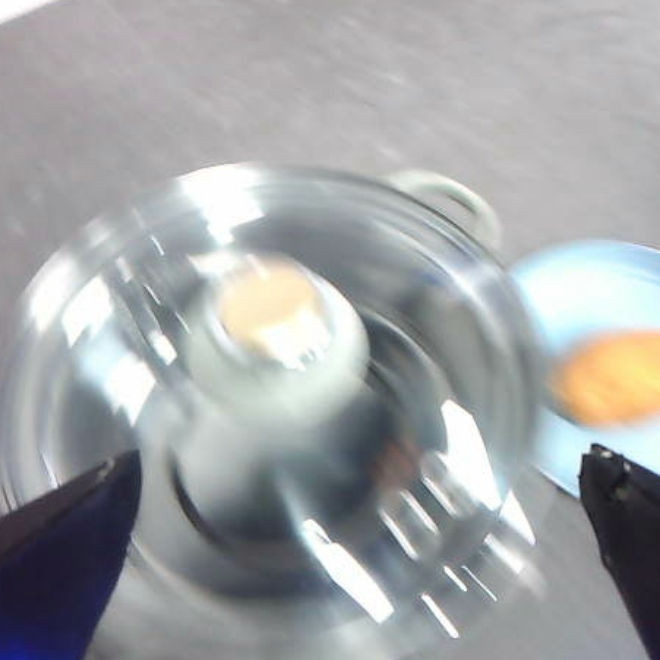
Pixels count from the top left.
Q: From the camera's view, does putting your hand on the left side of the potato and pushing move the potato toward the lid?
A: No.
Q: If one person said the lid is left of the potato and another said the potato is left of the lid, which claim would be right, the first claim or the second claim?
A: The first claim.
